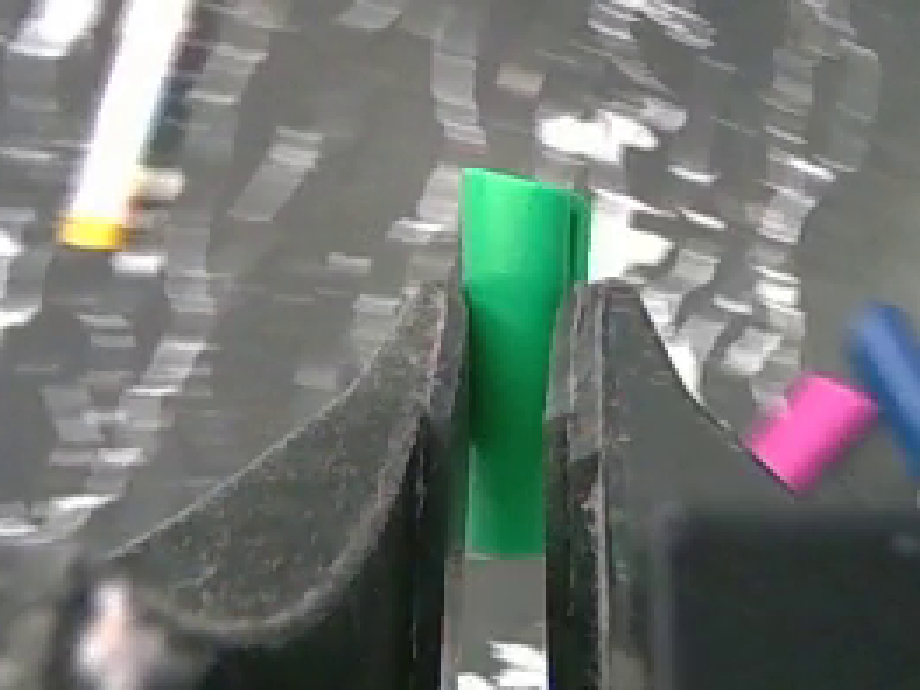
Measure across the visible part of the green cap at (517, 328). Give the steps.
Actual span ≈ 3.8 cm
Edges: (504, 555), (527, 181)
Apparent span = √((527 − 504)² + (555 − 181)²) = 375 px
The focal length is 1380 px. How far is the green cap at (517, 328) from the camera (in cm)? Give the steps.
Depth = focal length × actual span / apparent span = 1380 × 3.8 / 375 = 14.0 cm
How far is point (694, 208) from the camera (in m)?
0.314
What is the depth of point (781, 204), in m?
0.306
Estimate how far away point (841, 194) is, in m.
0.300
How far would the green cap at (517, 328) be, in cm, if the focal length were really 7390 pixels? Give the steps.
Depth = focal length × actual span / apparent span = 7390 × 3.8 / 375 = 74.9 cm
